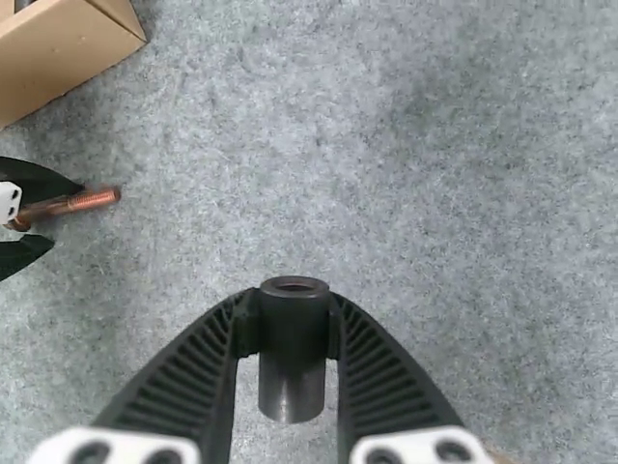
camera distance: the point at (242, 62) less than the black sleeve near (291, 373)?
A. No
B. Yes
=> A. No
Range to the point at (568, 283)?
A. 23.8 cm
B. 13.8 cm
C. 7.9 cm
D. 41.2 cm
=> A. 23.8 cm
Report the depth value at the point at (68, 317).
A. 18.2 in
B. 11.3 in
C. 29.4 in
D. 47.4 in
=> B. 11.3 in
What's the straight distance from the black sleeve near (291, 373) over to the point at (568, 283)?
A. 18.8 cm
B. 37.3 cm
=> A. 18.8 cm
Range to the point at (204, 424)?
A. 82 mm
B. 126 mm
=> A. 82 mm
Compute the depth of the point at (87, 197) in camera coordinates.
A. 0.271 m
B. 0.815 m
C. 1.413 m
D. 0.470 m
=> A. 0.271 m
